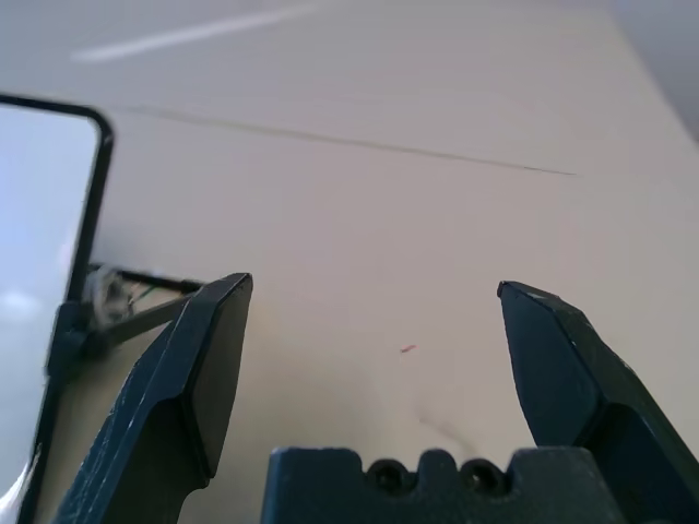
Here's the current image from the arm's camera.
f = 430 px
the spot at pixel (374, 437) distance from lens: 21.1 cm
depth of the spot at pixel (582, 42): 52.2 cm
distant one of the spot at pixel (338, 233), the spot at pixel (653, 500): the spot at pixel (338, 233)
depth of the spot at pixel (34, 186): 19.2 cm
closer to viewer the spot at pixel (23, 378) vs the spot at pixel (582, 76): the spot at pixel (23, 378)
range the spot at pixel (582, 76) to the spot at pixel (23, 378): 54.5 cm
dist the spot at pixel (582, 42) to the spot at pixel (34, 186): 59.3 cm
